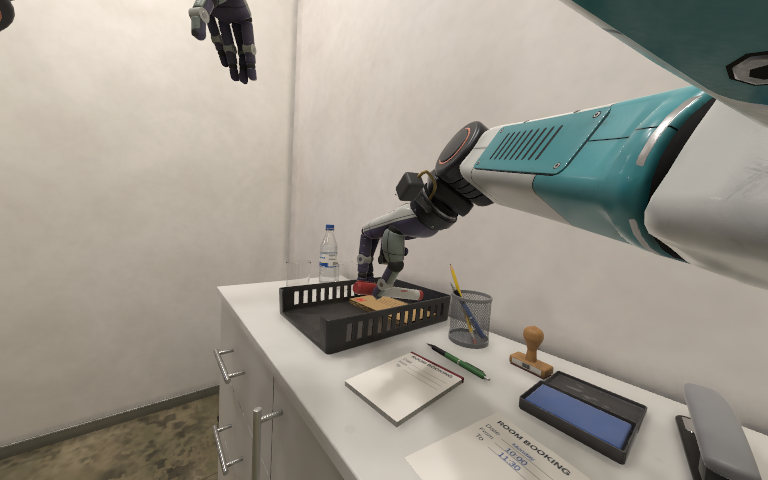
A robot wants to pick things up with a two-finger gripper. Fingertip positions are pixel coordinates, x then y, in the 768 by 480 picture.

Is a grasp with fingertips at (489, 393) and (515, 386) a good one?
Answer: No

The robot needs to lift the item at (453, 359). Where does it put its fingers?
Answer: [[453, 372], [480, 365]]

